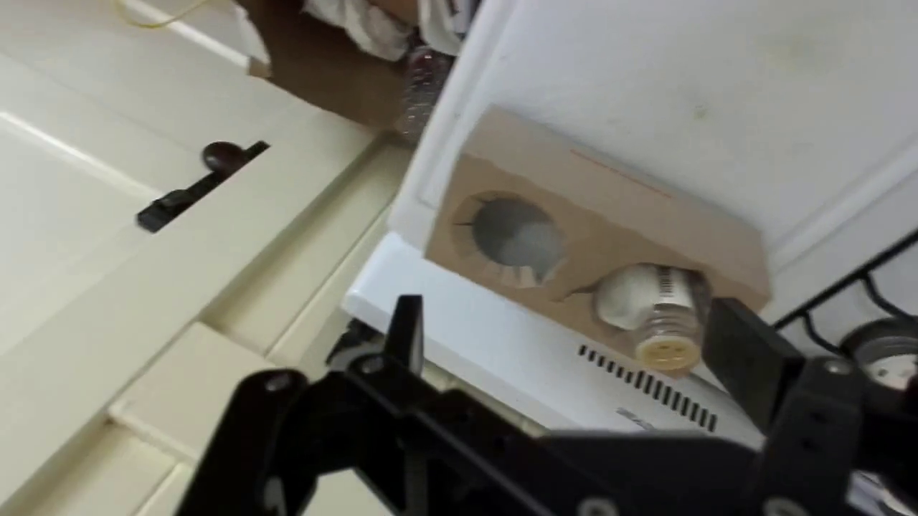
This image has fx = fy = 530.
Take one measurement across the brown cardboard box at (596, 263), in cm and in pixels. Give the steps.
Actual size ≈ 12.1 cm
Opposite edges: (567, 326), (638, 176)
Apparent size = √((638 - 567)² + (326 - 176)²) = 166 px
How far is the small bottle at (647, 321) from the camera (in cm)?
35.3
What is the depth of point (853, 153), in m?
0.333
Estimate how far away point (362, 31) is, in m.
0.595
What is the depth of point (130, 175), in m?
0.719
